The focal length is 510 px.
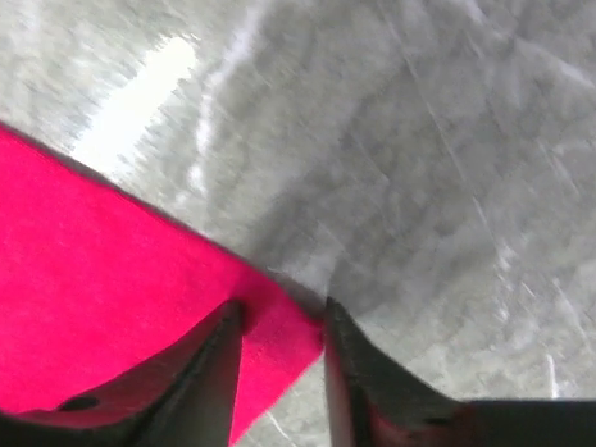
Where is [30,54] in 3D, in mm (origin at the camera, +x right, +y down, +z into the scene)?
(-63, -40, 120)

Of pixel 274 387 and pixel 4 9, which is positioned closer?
pixel 4 9

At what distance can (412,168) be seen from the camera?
128 mm

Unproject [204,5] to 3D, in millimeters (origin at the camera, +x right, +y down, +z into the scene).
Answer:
(-21, -48, 113)

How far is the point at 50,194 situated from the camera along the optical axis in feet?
0.442

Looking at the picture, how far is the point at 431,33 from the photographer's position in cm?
11.3

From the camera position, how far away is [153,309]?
151 millimetres

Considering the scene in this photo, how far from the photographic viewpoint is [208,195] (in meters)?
0.134

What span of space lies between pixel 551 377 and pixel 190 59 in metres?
0.141

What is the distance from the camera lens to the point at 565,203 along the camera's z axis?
0.425 ft

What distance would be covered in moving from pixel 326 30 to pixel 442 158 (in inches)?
1.64

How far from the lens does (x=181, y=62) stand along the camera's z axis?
119 mm

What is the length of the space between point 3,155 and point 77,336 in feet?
0.196

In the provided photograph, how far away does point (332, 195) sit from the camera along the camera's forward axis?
5.21 inches

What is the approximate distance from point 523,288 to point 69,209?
12.8 centimetres

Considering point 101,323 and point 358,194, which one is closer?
point 358,194

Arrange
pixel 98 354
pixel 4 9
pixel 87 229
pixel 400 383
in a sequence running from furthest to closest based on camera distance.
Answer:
pixel 98 354, pixel 87 229, pixel 4 9, pixel 400 383

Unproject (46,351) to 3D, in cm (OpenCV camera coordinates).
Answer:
(-8.1, 4.1, 16.0)

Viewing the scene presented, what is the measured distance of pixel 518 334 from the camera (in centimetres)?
14.9

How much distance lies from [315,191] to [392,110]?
0.028m

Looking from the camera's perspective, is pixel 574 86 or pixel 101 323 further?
pixel 101 323

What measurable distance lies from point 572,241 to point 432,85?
58 mm

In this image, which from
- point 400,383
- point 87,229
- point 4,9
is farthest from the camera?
point 87,229
